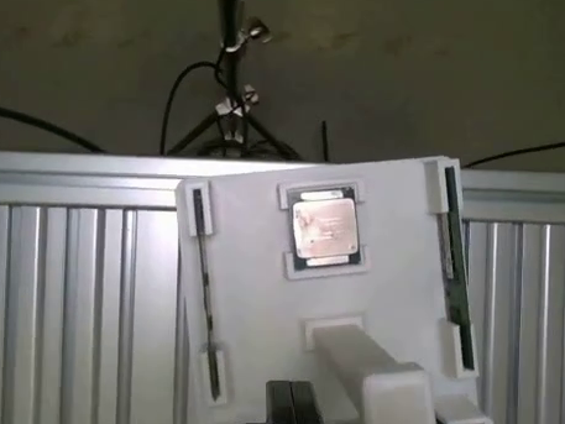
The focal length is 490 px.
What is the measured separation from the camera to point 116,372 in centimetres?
33.2

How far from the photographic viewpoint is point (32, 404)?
324 mm

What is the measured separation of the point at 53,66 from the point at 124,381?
107.4cm

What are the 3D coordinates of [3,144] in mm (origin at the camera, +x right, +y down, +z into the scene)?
(-683, -167, 1146)

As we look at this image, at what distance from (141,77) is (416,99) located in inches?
27.41

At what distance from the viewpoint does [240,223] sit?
0.335 m

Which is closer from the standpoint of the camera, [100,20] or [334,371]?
[334,371]

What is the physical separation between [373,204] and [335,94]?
945 mm

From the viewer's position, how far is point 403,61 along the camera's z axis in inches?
49.86

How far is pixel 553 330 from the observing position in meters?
0.365

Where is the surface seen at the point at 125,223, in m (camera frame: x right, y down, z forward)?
(-0.110, 0.008, 0.336)

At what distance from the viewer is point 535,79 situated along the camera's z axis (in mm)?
1302

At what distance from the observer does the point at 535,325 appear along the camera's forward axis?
364mm

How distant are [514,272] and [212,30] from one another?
3.459 feet

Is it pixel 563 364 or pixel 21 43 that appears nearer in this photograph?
pixel 563 364

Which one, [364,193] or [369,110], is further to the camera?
[369,110]

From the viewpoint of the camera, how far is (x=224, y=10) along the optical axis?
16.61 inches
